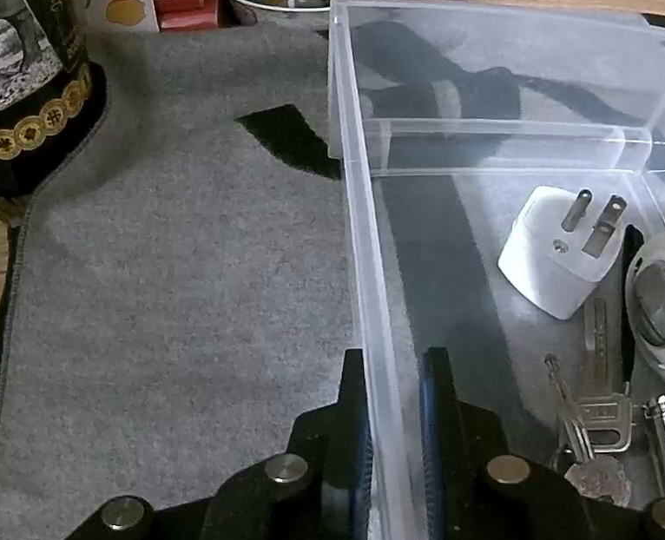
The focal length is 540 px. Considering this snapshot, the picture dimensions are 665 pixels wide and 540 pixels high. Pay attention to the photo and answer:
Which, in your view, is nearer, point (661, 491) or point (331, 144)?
point (661, 491)

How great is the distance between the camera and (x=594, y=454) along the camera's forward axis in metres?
0.145

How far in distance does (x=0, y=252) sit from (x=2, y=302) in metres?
0.040

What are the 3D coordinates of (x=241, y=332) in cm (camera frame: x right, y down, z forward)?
(-3.2, 2.2, 18.6)

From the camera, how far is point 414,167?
0.229m

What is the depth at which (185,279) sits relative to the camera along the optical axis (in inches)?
7.72

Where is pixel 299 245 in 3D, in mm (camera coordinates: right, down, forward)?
(-13, -9, 206)

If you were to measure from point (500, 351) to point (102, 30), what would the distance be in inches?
9.15

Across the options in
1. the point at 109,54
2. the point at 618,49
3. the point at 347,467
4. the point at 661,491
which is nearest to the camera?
the point at 347,467

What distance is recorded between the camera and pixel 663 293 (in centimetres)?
16.0

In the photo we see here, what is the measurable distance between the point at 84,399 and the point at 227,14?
201 mm

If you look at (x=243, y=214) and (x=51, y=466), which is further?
(x=243, y=214)

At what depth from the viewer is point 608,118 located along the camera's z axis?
214mm

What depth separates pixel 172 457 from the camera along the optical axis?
0.526 ft

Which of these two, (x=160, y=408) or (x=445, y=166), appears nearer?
(x=160, y=408)

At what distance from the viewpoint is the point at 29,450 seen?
0.519ft

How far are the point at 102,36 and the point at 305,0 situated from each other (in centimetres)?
10.4

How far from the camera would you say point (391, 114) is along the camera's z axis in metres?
0.213

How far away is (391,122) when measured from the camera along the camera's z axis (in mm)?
215

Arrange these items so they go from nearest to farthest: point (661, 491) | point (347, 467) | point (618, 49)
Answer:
point (347, 467) → point (661, 491) → point (618, 49)

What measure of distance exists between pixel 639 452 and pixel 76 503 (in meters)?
0.189

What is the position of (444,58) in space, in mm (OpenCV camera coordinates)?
(42, -82, 191)

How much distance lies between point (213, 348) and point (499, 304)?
105 mm
